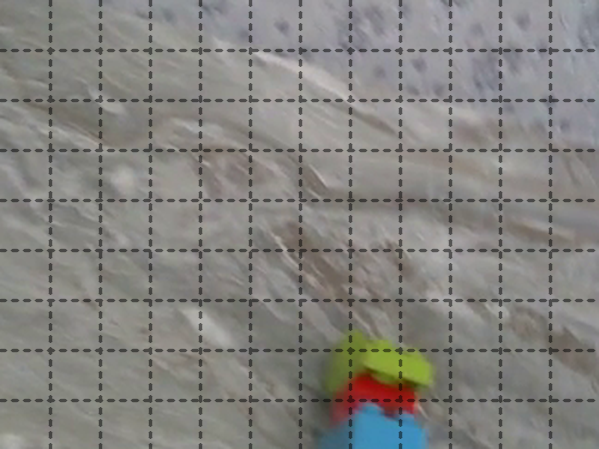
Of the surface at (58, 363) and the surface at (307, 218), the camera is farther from the surface at (307, 218).
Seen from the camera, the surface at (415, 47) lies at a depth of 57.2cm.
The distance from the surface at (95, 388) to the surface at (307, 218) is 17.3cm.
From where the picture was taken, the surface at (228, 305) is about 41.6cm away.
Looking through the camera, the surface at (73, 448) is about 34.6cm away.
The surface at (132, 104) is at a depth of 49.2cm.
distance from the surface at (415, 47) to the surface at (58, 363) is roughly 36.3cm
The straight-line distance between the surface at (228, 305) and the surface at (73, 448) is 11.2cm.
